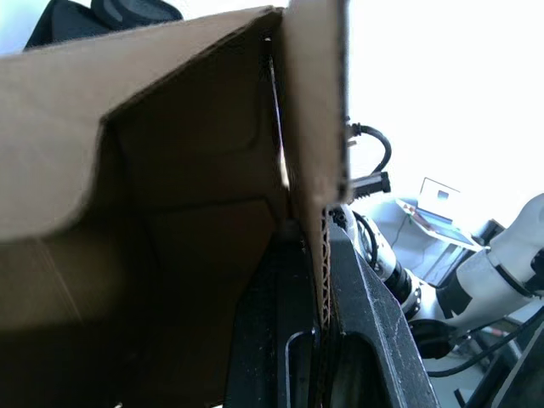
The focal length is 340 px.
<question>If I drew a straight line from the spot at (366, 274) to the spot at (491, 269), how long would it be, in centimetres? Round it. Just the number.</question>
<answer>31</answer>
<question>Please tell me the depth of the spot at (502, 280) as seen from the camera. [centimetres] Round it. Just the number.</question>
<answer>31</answer>
<question>Which one is closer to the lens, the spot at (431, 355) or the spot at (366, 274), in this image?</question>
<answer>spot at (366, 274)</answer>
<question>Estimate the camera's range to the spot at (237, 313). [centimetres] Round it. Just the number.</question>
<answer>6</answer>
<question>Is it the spot at (300, 313) or the spot at (491, 269) that's farther from the camera?</question>
<answer>spot at (491, 269)</answer>
